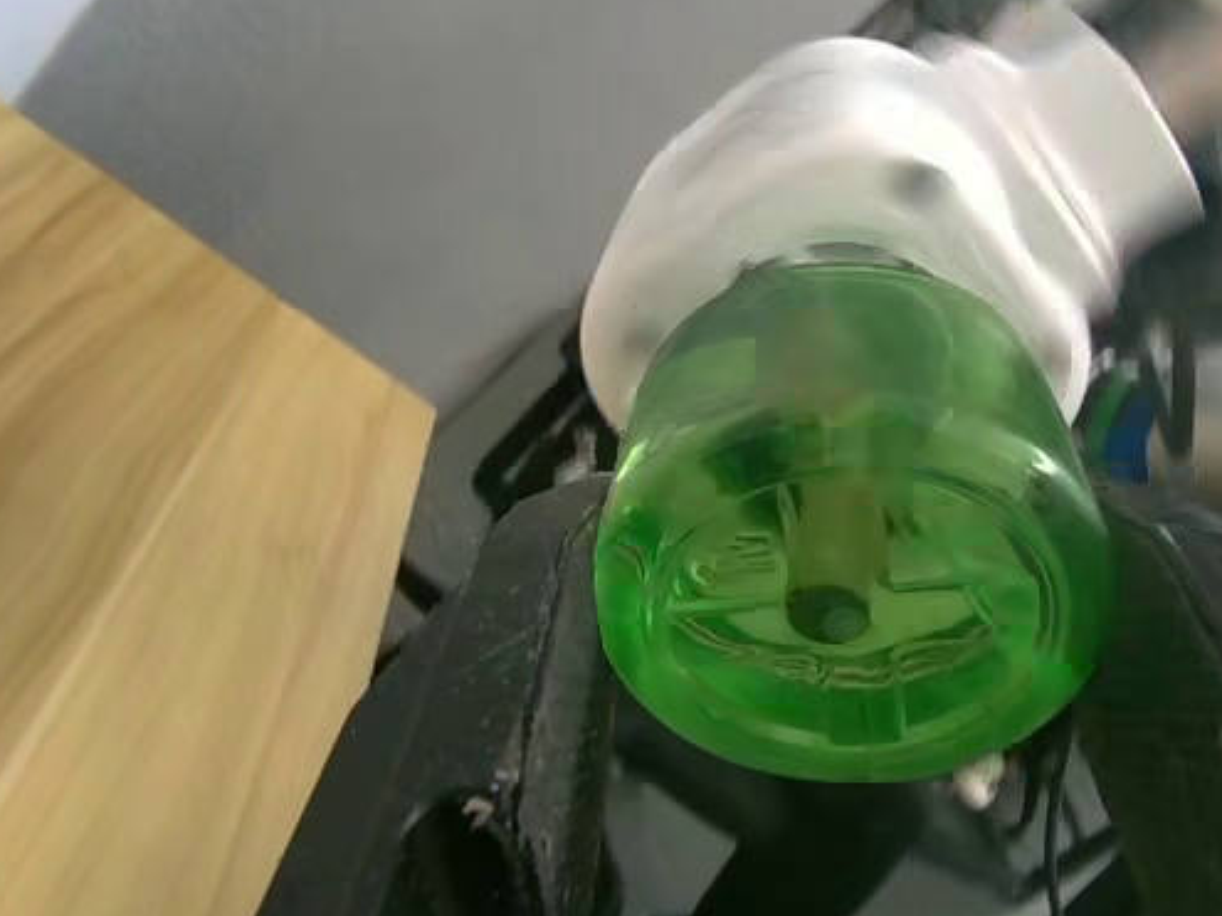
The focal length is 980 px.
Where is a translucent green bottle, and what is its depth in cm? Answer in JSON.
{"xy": [857, 574], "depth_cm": 7.7}
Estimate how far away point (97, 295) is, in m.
0.42
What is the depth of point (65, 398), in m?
0.37
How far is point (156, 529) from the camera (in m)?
0.36
